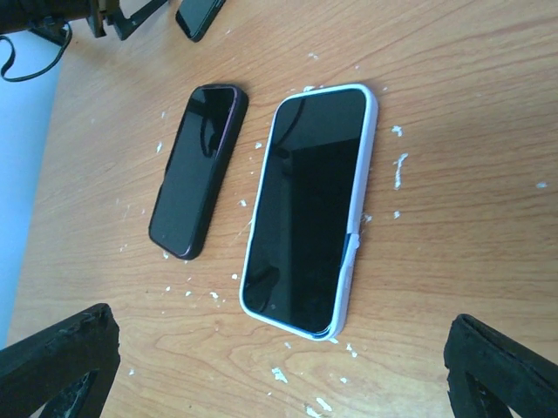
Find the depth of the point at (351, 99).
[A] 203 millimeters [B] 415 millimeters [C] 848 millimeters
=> A
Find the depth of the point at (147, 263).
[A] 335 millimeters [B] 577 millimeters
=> A
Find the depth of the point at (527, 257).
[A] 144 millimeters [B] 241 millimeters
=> A
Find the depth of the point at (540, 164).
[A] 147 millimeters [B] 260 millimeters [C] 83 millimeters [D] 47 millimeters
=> A
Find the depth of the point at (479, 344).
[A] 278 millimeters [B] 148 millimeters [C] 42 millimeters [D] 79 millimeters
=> D
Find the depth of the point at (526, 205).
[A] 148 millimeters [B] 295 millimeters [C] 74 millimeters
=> A
